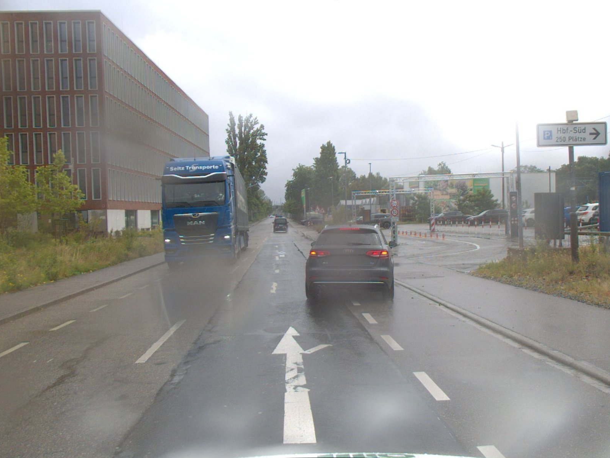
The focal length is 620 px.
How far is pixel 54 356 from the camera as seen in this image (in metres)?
7.76

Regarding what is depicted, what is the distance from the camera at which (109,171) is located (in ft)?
204

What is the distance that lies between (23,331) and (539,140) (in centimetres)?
1109

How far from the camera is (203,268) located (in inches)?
860

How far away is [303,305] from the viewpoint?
11.4 m

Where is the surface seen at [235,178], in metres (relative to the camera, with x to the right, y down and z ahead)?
(-2.83, -1.99, 25.42)

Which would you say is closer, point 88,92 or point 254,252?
point 254,252

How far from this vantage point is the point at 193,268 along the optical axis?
22.3 m

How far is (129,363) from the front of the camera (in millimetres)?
6987

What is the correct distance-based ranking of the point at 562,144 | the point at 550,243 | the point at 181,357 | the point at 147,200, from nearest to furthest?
the point at 181,357 → the point at 562,144 → the point at 550,243 → the point at 147,200

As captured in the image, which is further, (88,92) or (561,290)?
(88,92)

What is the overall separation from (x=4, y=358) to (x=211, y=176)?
1502 centimetres

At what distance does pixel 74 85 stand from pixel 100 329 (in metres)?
56.7

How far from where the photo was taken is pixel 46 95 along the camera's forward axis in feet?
200

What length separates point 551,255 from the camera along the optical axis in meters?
15.8

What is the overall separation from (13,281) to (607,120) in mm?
15224

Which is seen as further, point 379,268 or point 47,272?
point 47,272

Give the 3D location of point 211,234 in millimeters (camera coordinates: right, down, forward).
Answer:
(-3388, 178, 22390)

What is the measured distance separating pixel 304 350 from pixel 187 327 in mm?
2508

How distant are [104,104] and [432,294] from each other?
5519 centimetres

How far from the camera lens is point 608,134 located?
13.7 m

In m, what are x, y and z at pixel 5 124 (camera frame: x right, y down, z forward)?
(-28.97, -9.66, 61.10)

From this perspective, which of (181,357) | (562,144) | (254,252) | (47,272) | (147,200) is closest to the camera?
(181,357)
